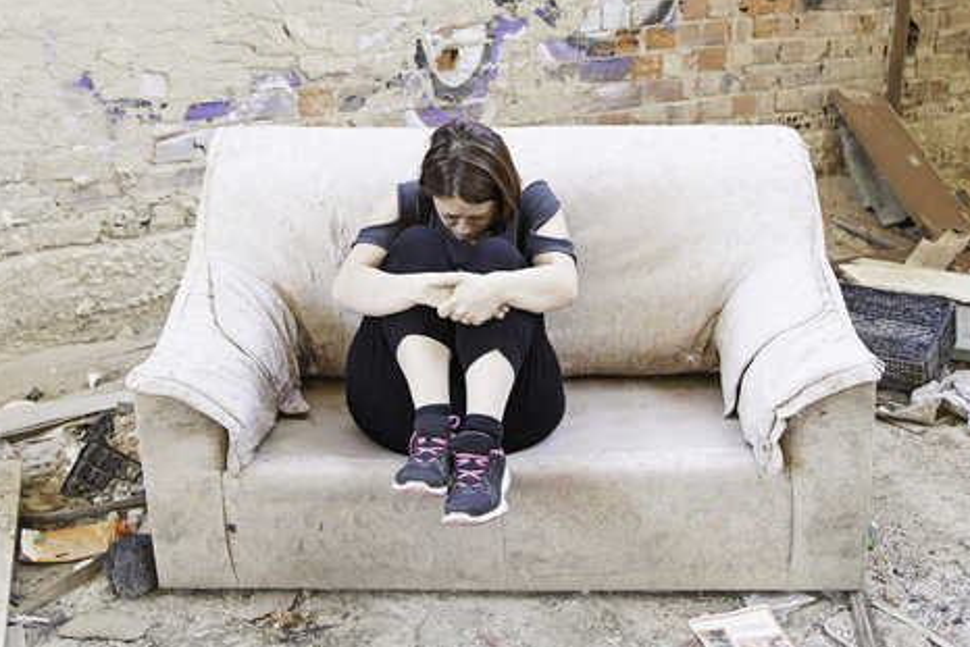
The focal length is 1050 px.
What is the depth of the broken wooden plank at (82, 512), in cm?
294.3
